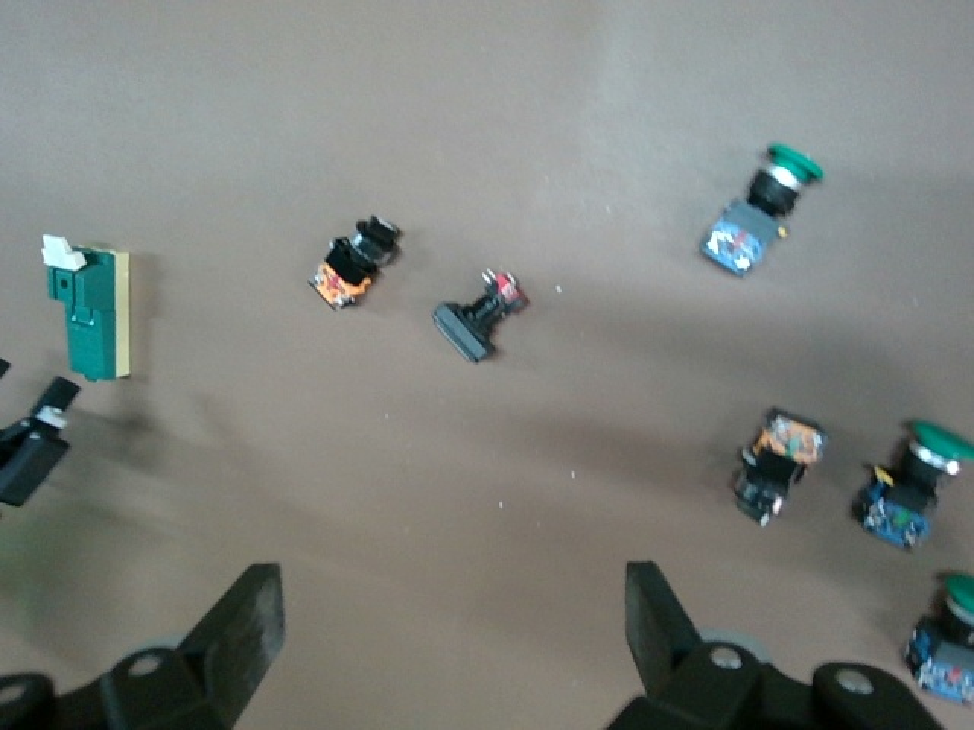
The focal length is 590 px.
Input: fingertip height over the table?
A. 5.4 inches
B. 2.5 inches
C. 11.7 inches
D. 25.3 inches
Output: C
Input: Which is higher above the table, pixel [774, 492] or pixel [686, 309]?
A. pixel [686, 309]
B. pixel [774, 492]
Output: B
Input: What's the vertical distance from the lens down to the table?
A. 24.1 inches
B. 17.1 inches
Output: B
